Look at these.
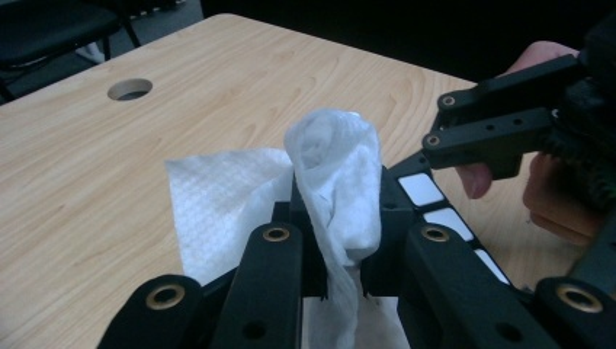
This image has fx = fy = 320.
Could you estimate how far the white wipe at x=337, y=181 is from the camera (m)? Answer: Its depth is about 0.080 m.
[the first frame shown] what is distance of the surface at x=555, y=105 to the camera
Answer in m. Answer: The camera is 0.137 m from the surface at x=555, y=105.
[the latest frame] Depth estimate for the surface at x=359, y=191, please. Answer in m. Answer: About 0.079 m from the camera.
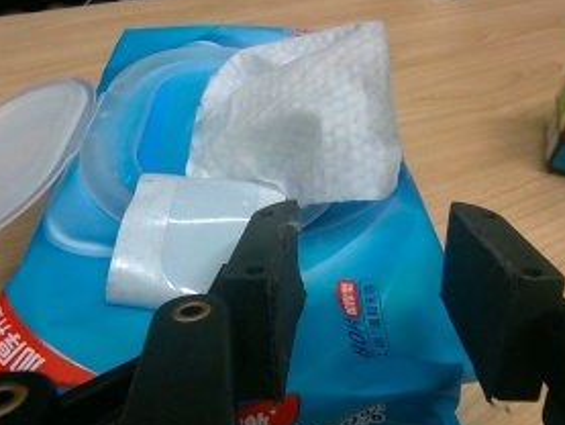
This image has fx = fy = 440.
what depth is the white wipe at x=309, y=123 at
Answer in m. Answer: Maybe 0.117 m.
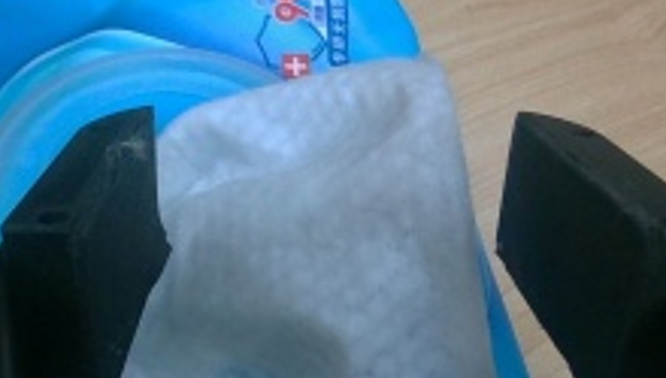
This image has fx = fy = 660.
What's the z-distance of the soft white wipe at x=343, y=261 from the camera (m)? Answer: About 0.099 m from the camera.
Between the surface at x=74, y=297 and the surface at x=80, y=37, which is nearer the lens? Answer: Going with the surface at x=74, y=297.
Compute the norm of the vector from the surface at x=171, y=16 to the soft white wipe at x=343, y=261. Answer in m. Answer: Just about 0.093 m.
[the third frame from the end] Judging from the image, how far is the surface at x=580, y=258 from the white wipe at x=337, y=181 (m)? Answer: About 0.090 m apart.
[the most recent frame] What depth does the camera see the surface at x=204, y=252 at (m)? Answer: Approximately 0.092 m.
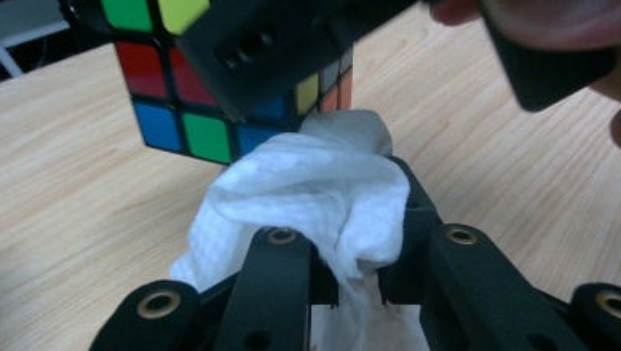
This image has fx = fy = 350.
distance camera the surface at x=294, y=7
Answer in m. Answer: Looks like 0.061 m.
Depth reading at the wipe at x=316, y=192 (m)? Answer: Approximately 0.080 m.
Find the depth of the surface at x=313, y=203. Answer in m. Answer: Close to 0.079 m.
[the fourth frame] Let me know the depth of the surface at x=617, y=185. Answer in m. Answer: Maybe 0.176 m.
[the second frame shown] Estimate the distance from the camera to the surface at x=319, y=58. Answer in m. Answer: Its depth is about 0.126 m.
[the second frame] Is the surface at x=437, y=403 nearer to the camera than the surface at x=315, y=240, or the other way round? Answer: The surface at x=437, y=403 sits closer.
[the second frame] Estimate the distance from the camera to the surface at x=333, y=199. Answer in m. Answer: Its depth is about 0.114 m.
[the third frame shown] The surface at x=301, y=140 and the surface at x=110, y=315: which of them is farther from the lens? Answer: The surface at x=301, y=140 is more distant.
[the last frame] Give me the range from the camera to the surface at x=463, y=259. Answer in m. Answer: The surface at x=463, y=259 sits about 0.066 m away.
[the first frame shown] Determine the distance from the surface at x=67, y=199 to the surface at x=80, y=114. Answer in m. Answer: Estimated: 0.126 m.
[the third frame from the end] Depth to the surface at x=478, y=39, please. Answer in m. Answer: The depth is 0.357 m.
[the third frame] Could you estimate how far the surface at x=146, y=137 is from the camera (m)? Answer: Depth: 0.092 m.
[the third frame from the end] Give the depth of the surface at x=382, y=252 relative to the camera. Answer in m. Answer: About 0.122 m from the camera.
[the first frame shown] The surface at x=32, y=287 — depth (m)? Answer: Close to 0.203 m.
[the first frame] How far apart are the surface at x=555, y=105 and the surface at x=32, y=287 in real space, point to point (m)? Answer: It's about 0.312 m.
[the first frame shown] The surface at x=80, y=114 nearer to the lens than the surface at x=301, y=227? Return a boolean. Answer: false
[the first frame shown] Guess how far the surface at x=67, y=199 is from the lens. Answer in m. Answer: It's roughly 0.254 m from the lens.
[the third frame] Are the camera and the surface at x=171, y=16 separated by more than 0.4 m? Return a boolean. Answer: false
